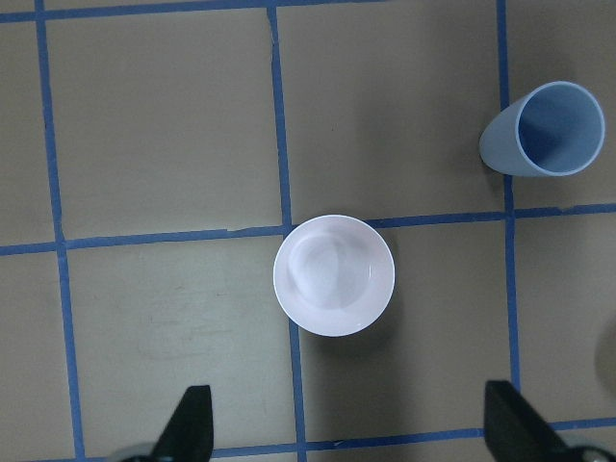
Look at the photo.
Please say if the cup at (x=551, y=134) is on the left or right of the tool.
Right
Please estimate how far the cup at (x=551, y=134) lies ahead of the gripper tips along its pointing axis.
29.4 cm
